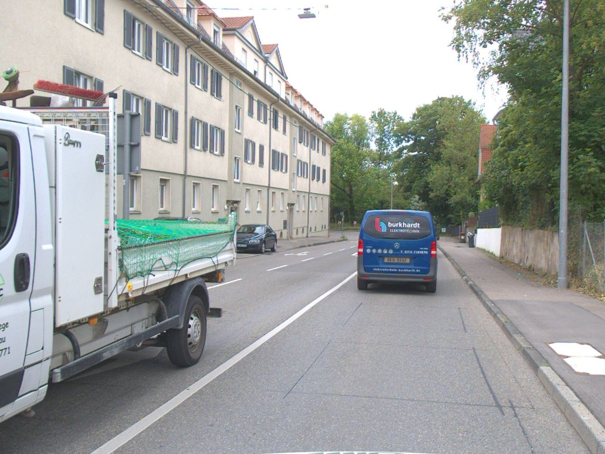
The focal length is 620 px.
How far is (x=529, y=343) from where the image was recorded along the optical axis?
764 centimetres

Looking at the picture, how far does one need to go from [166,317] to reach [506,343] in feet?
15.0

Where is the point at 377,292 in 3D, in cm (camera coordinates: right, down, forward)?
(170, 141, 1393)

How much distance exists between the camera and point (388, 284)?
13.6 m

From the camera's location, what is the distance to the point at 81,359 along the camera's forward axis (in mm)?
4924

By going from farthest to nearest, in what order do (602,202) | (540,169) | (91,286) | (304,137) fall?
(304,137) → (540,169) → (602,202) → (91,286)

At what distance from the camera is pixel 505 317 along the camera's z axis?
9714 millimetres

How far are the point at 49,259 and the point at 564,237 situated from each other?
13.7 m

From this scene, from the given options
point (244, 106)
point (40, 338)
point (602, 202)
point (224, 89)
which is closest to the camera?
point (40, 338)

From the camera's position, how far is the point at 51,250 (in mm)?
3998

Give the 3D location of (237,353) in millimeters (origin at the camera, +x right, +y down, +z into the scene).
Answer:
(-761, 1405, 7230)

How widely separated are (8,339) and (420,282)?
10.8 meters

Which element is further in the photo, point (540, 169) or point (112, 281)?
point (540, 169)

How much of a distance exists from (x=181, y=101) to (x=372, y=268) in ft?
58.6

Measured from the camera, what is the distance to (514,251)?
25402mm

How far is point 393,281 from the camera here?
13.6 m

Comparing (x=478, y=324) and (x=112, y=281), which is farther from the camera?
(x=478, y=324)

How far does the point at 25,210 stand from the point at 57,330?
87 cm

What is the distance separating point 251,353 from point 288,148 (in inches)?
1758

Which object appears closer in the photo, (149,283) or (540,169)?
(149,283)

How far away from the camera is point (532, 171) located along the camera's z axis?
56.6ft

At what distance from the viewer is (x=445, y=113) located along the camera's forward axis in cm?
6331

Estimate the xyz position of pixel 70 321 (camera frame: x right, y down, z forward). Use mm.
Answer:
(-1583, 616, 4292)
